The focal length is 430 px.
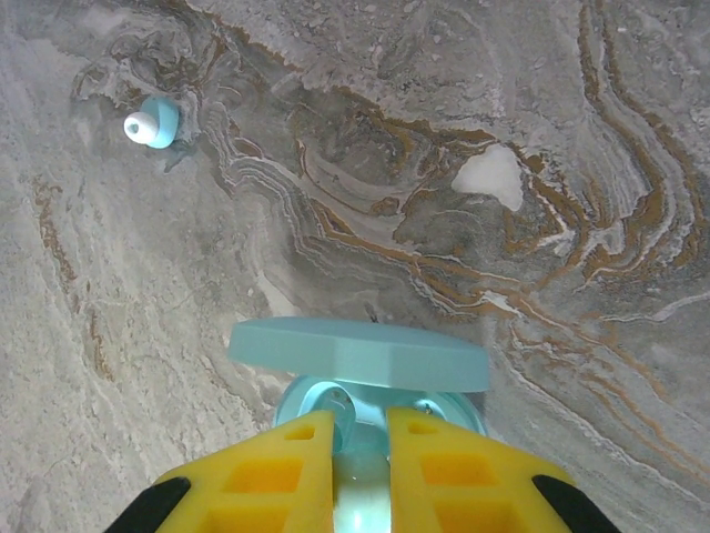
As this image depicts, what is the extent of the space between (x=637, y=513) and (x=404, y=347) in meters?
0.070

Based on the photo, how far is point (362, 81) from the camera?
0.154 m

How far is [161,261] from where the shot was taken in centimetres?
17.6

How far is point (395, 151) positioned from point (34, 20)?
260 mm

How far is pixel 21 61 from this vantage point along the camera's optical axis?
255mm

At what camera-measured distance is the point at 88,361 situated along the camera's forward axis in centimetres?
18.2

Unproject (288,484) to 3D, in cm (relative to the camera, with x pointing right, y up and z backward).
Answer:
(-1.1, -3.5, -6.9)

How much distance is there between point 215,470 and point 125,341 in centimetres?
13.0

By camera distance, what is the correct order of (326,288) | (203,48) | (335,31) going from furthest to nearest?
(203,48), (335,31), (326,288)

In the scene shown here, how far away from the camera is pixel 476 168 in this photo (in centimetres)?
13.0

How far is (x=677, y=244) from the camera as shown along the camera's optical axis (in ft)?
0.348

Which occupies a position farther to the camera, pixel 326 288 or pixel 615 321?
pixel 326 288

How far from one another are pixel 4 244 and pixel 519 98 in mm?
254

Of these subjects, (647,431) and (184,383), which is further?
(184,383)

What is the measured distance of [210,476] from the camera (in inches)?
2.55

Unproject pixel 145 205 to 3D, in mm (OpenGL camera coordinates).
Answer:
(-91, 26, -186)

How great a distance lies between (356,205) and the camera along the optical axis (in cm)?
14.4
